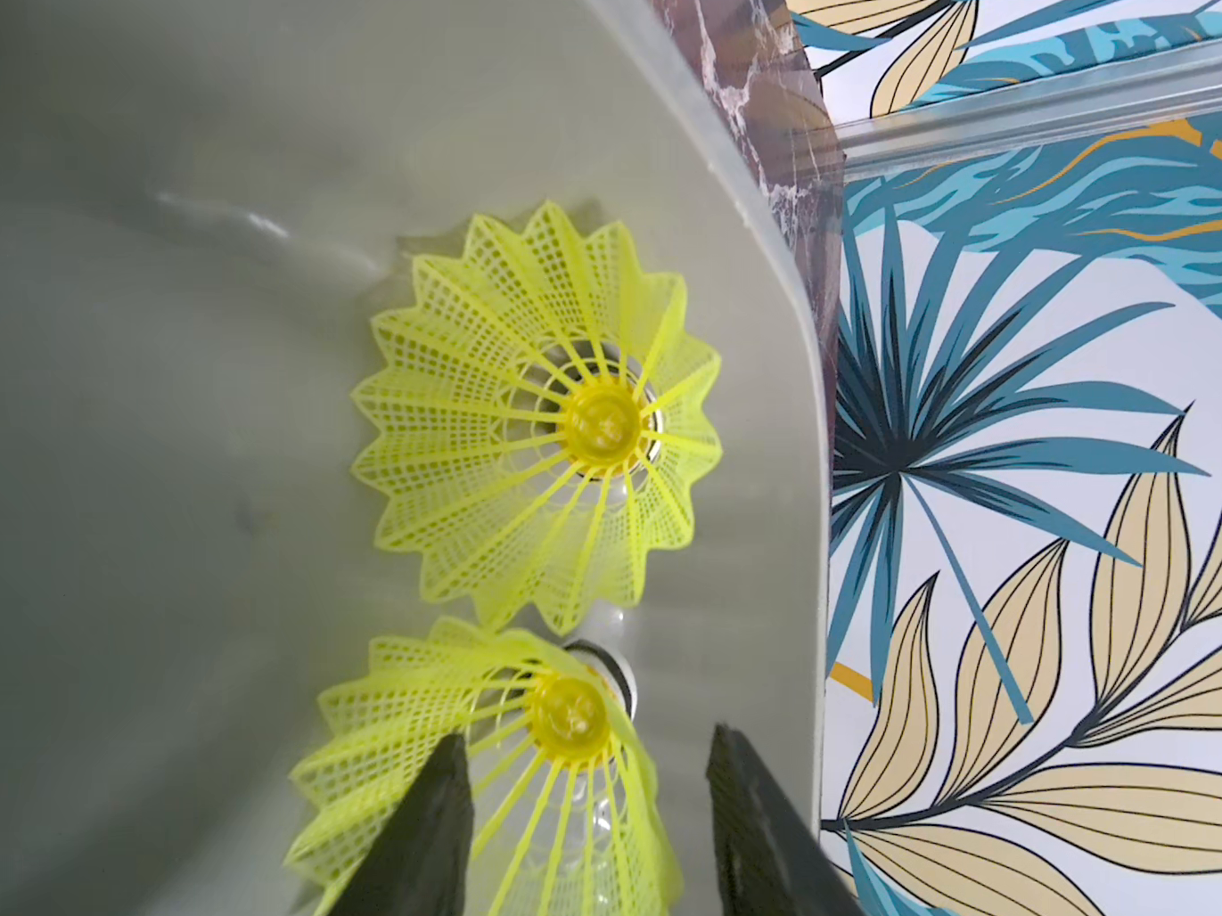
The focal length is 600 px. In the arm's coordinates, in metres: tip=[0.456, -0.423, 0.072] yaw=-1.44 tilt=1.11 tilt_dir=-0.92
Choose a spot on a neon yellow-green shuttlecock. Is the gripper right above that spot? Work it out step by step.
Neon yellow-green shuttlecock: at (482, 473)
Going straight down, the gripper lands at: (431, 704)
Offset right in the image ≈ 0.010 m
Offset up in the image ≈ 0.039 m
Image right, in the arm's axes = (cos(yaw), sin(yaw)) = (cos(-1.44), sin(-1.44)) = (0.130, -0.991)
Image up, in the arm's axes = (-sin(yaw), cos(yaw)) = (0.991, 0.130)
Move = offset right × image right + offset up × image up = 0.010 × (0.130, -0.991) + 0.039 × (0.991, 0.130) = (0.040, -0.005) m
New position = tip + move = (0.456, -0.423) + (0.040, -0.005) = (0.496, -0.428) m
Length of the move = √(0.040² + (-0.005)²) = 0.040 m
Lined up (within 0.02 m)? 0.040 ≥ 0.02, so no
